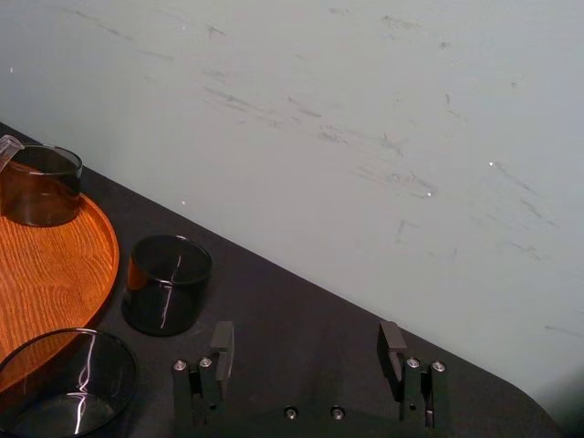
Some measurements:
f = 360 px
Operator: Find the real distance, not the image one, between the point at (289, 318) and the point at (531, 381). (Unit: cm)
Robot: ~31 centimetres.
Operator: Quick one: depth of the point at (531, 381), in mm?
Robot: ~427 millimetres.
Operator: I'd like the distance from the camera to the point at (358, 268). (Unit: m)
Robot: ~0.44 metres.
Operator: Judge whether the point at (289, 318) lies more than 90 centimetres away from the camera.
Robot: Nope.
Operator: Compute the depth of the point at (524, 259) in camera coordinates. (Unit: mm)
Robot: ~384 millimetres.
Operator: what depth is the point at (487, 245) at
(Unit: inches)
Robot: ~15 inches.
